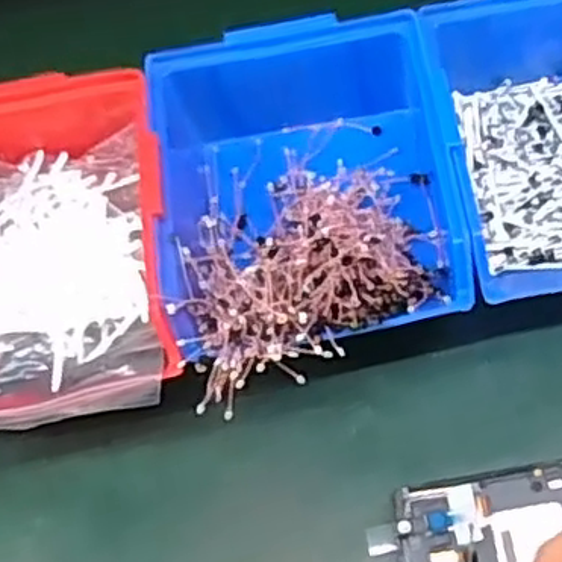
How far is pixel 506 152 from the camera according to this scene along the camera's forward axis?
1.357 ft

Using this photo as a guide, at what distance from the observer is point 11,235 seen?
1.361 feet

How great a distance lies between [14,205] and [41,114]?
0.143 feet

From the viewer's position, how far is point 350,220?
0.397m

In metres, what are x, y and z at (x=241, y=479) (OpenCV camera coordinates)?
(-0.016, 0.086, 0.385)

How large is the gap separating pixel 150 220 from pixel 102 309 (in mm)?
48

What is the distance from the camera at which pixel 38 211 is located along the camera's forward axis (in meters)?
0.417

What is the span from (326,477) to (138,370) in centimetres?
9.2

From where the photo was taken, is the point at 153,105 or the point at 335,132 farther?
the point at 335,132

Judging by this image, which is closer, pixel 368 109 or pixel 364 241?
pixel 364 241

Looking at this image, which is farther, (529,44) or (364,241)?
(529,44)

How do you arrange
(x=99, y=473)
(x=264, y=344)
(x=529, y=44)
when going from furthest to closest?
(x=529, y=44), (x=99, y=473), (x=264, y=344)

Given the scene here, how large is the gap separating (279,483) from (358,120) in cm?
18.3

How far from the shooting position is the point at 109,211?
41.2cm

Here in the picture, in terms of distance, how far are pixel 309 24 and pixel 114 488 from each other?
0.219 m

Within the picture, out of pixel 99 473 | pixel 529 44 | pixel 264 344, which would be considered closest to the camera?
pixel 264 344

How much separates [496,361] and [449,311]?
0.042 metres

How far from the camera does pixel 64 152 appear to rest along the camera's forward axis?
42.9 cm

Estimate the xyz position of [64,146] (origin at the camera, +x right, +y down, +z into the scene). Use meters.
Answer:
(-0.097, -0.061, 0.432)

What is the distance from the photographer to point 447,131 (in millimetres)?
360

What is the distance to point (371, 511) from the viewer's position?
0.375m

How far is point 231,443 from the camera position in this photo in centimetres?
38.9

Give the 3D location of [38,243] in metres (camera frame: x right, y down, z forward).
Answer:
(-0.103, -0.016, 0.409)
